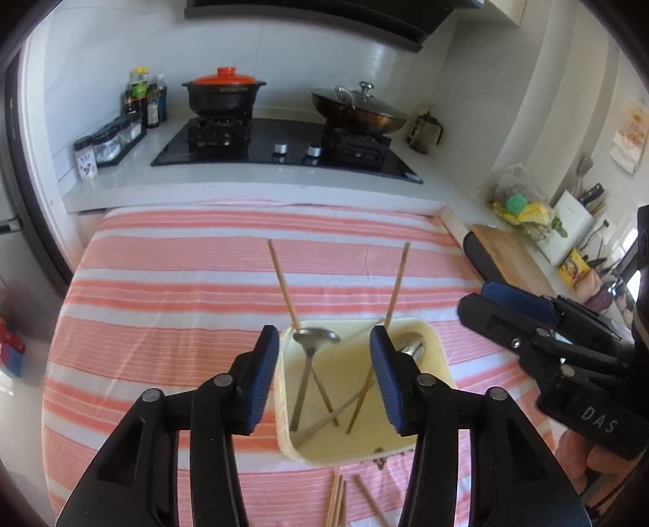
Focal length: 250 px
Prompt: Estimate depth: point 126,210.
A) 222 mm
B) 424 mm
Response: B)

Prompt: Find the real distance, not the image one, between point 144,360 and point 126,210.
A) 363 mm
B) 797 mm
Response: A)

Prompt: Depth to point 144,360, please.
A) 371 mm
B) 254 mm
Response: B)

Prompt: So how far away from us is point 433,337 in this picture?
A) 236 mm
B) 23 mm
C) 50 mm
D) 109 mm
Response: A)

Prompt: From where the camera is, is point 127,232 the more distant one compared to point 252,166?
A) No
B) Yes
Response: A)

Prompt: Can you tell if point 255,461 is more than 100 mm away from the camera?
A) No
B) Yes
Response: B)

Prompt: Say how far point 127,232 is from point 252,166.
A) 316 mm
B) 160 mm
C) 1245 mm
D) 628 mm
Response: A)

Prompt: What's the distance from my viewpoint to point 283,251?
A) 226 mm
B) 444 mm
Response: B)

